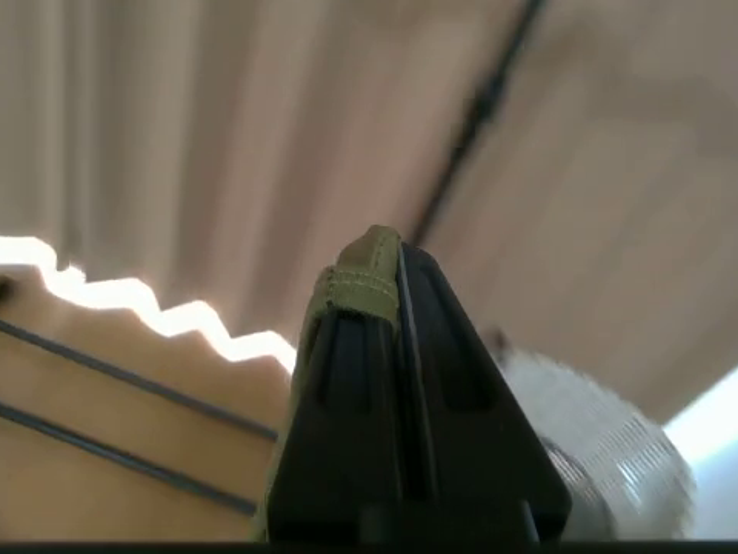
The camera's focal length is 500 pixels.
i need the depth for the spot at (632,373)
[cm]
115.0
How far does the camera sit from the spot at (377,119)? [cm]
85.2
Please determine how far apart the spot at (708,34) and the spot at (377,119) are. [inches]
20.2
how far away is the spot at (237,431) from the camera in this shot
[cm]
91.8
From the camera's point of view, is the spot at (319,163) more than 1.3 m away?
No
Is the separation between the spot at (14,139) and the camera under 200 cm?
Yes
